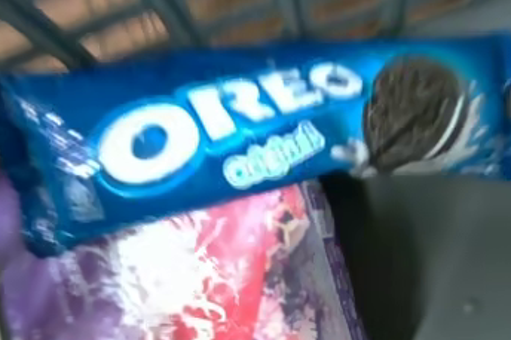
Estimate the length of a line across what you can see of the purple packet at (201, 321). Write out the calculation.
Actual size ≈ 12.4 cm
Opposite edges: (8, 321), (355, 321)
Apparent size = 355 − 8 = 347 px
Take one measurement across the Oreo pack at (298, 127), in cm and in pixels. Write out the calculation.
Actual size ≈ 18.2 cm
Opposite edges: (2, 168), (508, 99)
Apparent size = √((508 − 2)² + (168 − 99)²) = 511 px
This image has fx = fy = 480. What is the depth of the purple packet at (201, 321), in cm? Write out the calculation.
Distance from the camera = focal length × actual size / apparent size = 480 × 12.4 / 347 = 17.2 cm
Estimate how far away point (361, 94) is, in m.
0.16
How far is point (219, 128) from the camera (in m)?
0.15
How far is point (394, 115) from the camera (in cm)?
16.0
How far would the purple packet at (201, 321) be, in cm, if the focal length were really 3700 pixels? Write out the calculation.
Distance from the camera = focal length × actual size / apparent size = 3700 × 12.4 / 347 = 132.2 cm
